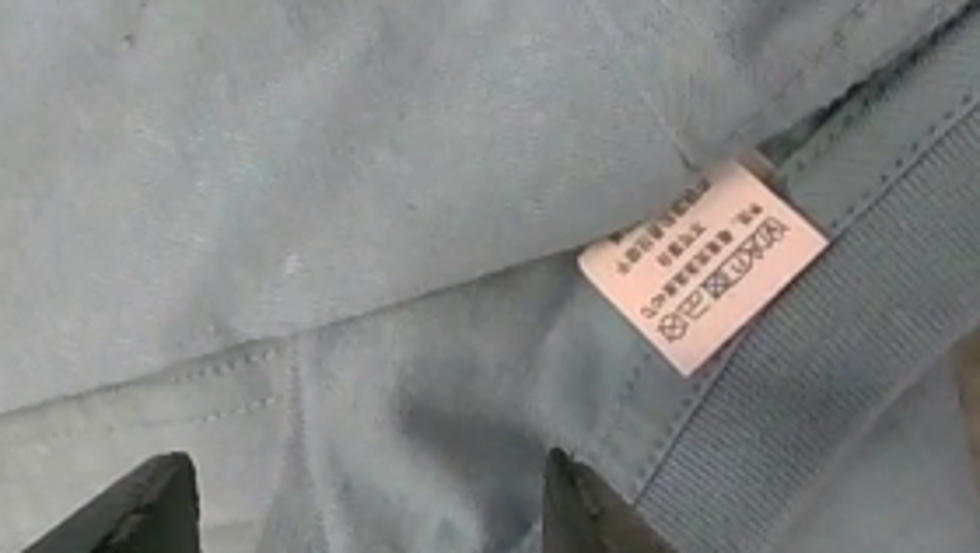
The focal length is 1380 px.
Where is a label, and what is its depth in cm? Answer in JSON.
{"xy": [701, 260], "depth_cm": 17.7}
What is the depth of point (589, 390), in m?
0.189
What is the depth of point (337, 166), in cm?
19.3
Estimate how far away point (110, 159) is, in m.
0.205
